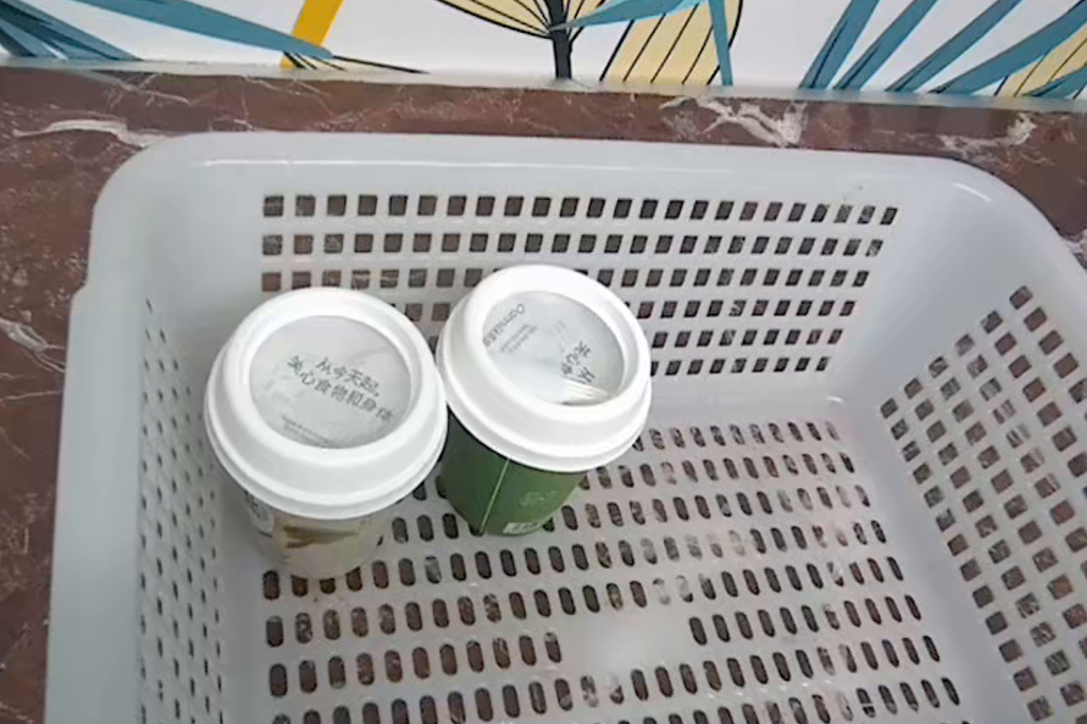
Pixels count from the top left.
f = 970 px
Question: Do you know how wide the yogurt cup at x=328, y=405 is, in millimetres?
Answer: Probably around 67 mm.

